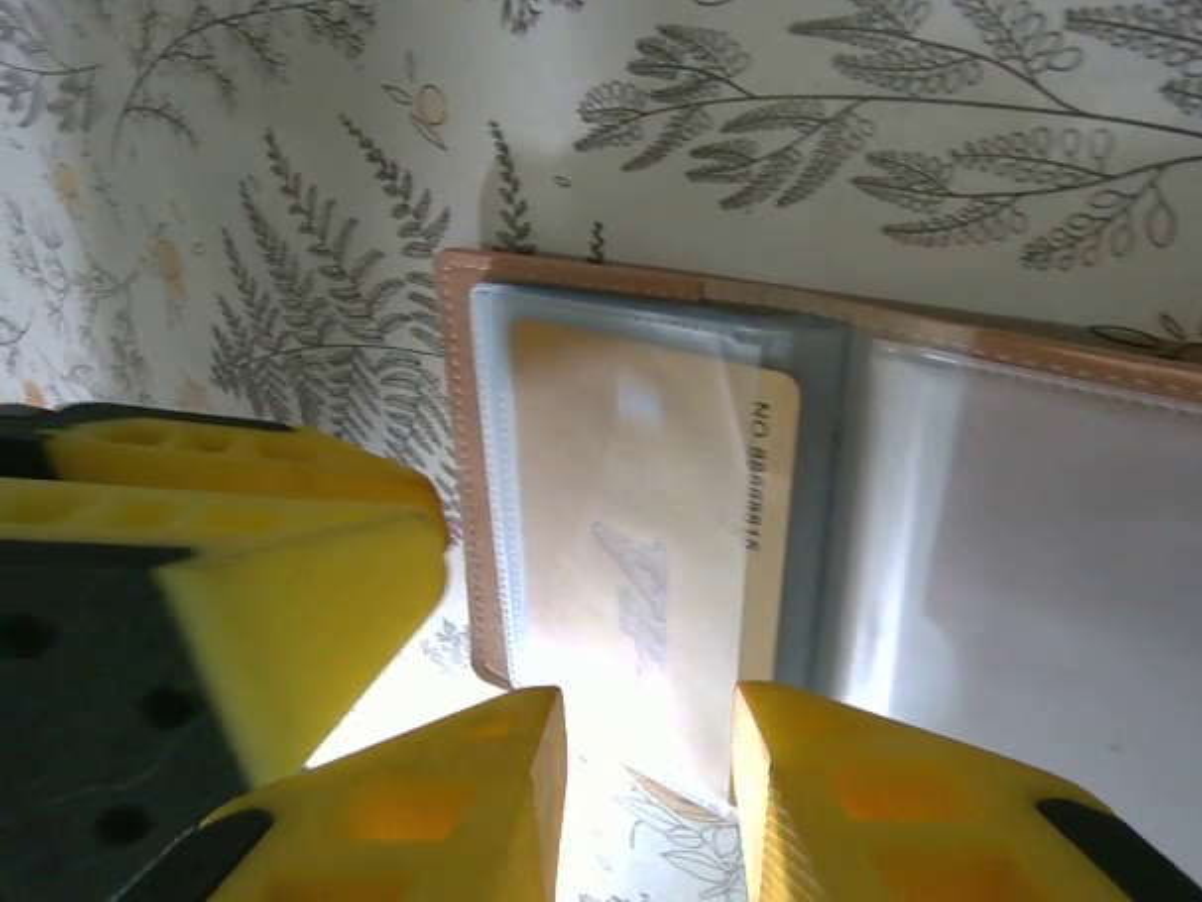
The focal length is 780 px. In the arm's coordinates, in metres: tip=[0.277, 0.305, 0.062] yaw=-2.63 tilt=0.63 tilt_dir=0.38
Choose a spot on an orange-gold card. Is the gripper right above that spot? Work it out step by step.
Orange-gold card: pixel (655, 451)
Where the gripper would land: (778, 589)
Offset right in the image ≈ -0.023 m
Offset up in the image ≈ 0.019 m
Image right, in the arm's axes = (cos(yaw), sin(yaw)) = (cos(-2.63), sin(-2.63)) = (-0.872, -0.490)
Image up, in the arm's axes = (-sin(yaw), cos(yaw)) = (0.490, -0.872)
Move = offset right × image right + offset up × image up = -0.023 × (-0.872, -0.490) + 0.019 × (0.490, -0.872) = (0.029, -0.005) m
Goal = tip + move = (0.277, 0.305) + (0.029, -0.005) = (0.306, 0.300) m
Length of the move = √(0.029² + (-0.005)²) = 0.029 m
Lined up (within 0.02 m)? 0.029 ≥ 0.02, so no
